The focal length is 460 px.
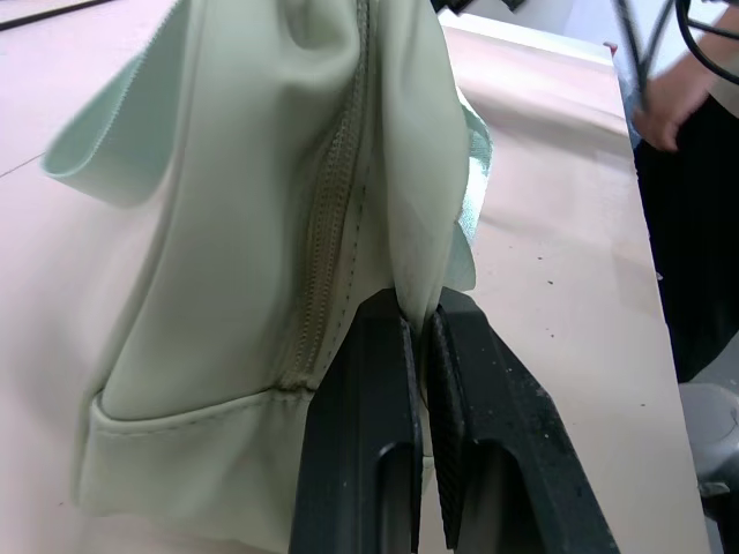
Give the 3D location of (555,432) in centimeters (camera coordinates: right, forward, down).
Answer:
(2.5, 6.2, 2.1)

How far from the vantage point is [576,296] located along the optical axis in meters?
0.24

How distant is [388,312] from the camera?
0.08 meters

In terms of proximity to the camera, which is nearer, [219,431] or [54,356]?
[219,431]

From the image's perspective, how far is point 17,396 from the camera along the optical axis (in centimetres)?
16.0

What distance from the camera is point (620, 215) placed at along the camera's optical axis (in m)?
0.31

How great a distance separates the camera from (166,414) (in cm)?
8.8

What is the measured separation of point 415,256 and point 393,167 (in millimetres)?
16

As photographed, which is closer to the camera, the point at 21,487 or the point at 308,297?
the point at 308,297

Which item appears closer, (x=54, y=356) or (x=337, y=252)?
(x=337, y=252)

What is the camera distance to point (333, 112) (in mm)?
89

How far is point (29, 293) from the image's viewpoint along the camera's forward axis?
195mm

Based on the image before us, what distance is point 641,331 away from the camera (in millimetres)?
232

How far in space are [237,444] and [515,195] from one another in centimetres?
26.2

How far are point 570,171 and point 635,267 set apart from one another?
0.11 meters

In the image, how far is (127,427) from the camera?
0.281 feet

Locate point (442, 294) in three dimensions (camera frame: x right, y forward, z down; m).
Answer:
(0.013, 0.082, 0.003)

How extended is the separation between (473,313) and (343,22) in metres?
0.06

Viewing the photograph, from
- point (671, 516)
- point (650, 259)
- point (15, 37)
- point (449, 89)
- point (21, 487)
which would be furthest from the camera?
point (15, 37)

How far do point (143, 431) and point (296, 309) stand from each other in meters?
0.04

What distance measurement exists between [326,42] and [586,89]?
490 millimetres

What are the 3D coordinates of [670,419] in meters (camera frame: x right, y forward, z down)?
(0.130, 0.196, 0.062)

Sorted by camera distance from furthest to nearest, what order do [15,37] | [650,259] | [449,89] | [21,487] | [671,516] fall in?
1. [15,37]
2. [650,259]
3. [671,516]
4. [21,487]
5. [449,89]
